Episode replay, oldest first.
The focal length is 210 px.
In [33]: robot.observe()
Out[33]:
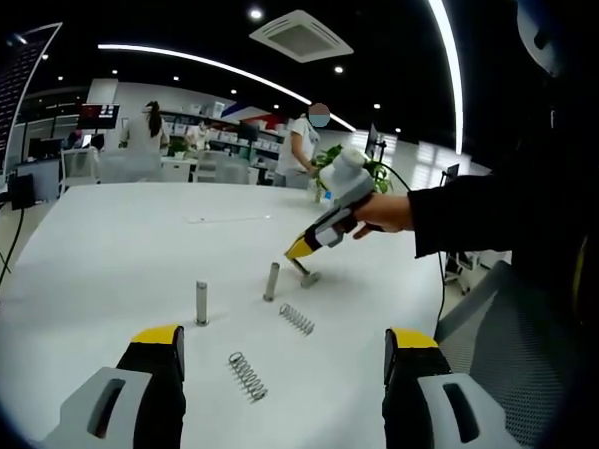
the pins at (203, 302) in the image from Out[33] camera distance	20.1 centimeters
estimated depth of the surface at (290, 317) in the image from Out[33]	26.7 centimeters
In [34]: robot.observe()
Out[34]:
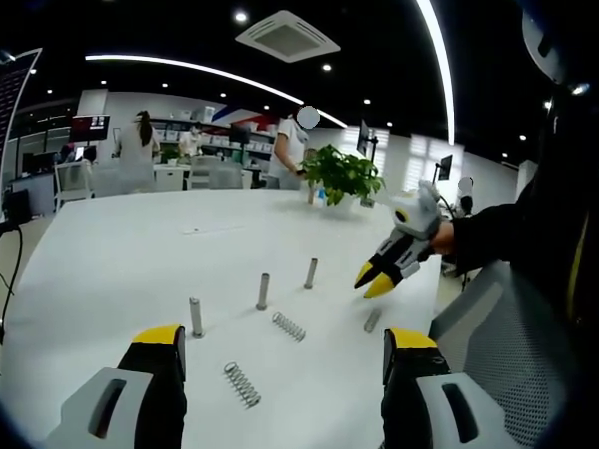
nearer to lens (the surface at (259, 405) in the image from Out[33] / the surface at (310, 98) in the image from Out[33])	the surface at (259, 405) in the image from Out[33]
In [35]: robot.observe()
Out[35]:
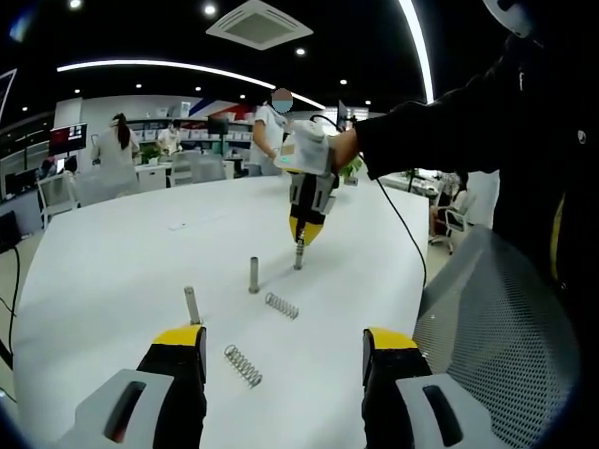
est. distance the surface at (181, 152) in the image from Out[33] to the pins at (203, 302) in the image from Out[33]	365.7 centimeters
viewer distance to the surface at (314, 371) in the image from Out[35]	18.9 centimeters
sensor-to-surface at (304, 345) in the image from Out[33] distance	22.2 centimeters
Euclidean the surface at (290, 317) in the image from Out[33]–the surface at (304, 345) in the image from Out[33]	5.2 centimeters
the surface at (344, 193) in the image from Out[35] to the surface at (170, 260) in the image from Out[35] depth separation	88.3 centimeters
